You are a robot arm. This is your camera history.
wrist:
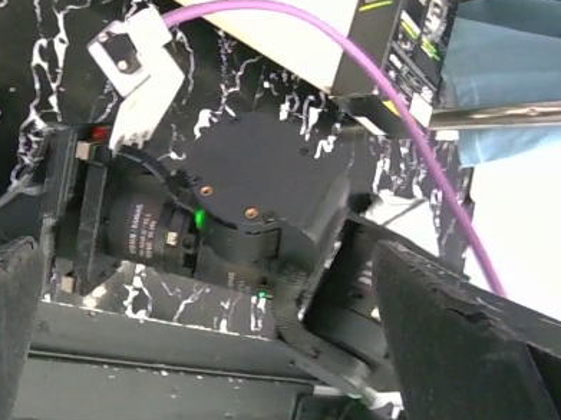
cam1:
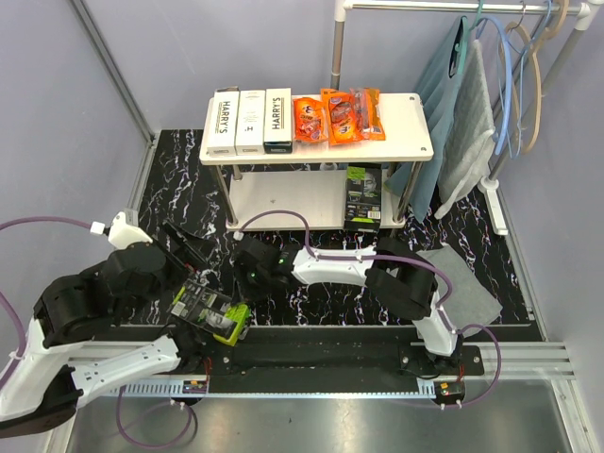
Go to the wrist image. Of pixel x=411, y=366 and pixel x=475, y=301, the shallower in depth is pixel x=475, y=301.
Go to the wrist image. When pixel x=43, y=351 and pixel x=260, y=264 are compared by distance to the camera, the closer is pixel x=260, y=264.
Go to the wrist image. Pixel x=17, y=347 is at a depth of thirteen centimetres.
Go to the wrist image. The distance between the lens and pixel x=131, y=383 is forty-eight centimetres.
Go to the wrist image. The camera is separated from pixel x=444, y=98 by sixty-eight centimetres.
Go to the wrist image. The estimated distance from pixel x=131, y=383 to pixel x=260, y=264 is twenty-seven centimetres.
